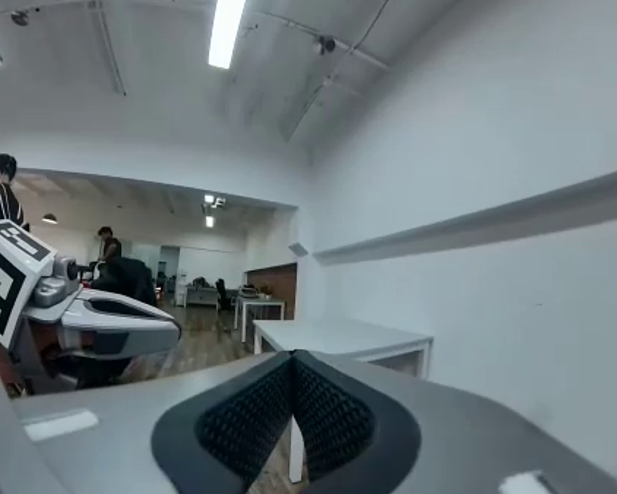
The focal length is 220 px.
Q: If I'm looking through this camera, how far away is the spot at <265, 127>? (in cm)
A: 298.8 cm.
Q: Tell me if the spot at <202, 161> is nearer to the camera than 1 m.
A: Nope.
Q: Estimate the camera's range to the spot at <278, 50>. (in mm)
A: 1798 mm.
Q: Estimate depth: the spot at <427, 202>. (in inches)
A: 53.9 in.
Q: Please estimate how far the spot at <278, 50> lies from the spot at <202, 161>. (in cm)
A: 160.6 cm.
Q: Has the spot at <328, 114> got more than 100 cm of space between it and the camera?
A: Yep.
